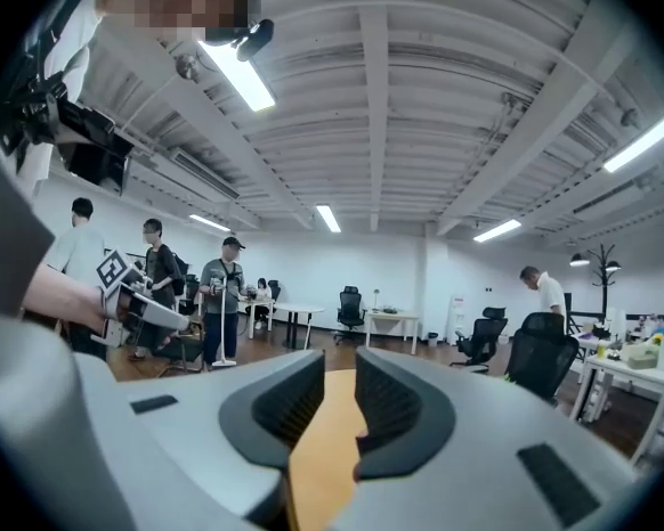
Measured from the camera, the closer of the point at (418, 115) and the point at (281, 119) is the point at (418, 115).
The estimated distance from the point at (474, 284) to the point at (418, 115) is 4.22 m.
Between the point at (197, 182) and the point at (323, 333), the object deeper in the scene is the point at (323, 333).
